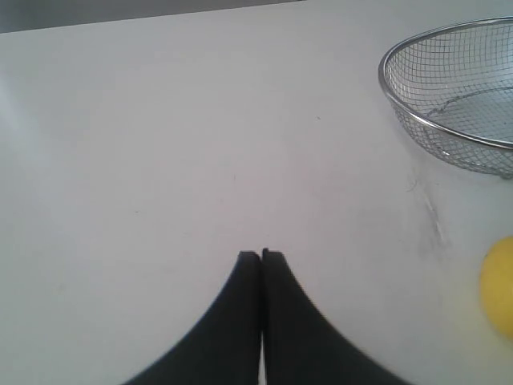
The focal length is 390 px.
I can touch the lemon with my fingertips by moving 13.4 centimetres right, 6.2 centimetres down and 8.4 centimetres forward.
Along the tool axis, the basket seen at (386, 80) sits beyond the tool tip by 26.1 centimetres.
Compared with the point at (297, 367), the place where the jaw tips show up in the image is higher.
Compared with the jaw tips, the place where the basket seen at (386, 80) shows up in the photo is higher.
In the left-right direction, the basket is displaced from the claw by 11.6 centimetres right.
